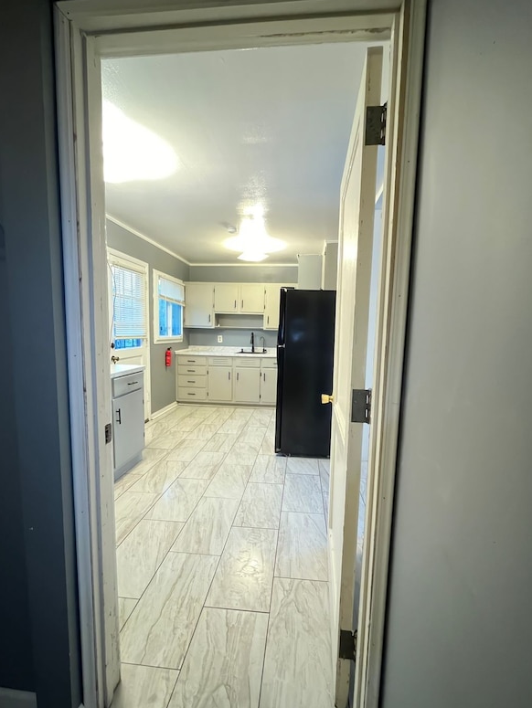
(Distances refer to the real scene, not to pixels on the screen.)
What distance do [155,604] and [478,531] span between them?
1.60 metres

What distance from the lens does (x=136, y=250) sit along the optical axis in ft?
13.2

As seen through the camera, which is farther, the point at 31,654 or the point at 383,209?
the point at 31,654

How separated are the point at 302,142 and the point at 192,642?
2.73 metres

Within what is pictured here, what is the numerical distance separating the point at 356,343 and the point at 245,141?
1.75 m

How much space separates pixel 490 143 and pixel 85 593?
148 cm

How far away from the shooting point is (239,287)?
5.57 meters

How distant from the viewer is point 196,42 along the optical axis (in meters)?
0.93

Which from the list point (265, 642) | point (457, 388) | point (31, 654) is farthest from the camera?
point (265, 642)

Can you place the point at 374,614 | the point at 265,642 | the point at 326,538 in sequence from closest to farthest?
1. the point at 374,614
2. the point at 265,642
3. the point at 326,538

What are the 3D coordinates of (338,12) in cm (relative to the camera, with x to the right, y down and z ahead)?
(19, -87, 83)

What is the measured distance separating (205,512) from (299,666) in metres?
1.16

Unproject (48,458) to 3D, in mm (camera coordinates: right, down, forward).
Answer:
(-634, 308, 915)

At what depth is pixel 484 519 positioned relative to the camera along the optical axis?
1.44ft

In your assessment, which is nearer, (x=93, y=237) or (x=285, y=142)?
(x=93, y=237)

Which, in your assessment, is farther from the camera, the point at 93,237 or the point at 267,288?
the point at 267,288

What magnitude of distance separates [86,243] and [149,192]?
2.22m

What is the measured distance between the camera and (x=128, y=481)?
2666mm

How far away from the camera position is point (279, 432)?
3289mm

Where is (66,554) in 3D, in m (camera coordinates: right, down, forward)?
(-0.60, 0.61, 0.93)

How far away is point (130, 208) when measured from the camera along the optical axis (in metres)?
3.23

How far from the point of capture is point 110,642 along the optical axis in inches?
41.0

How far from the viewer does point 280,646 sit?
1245mm
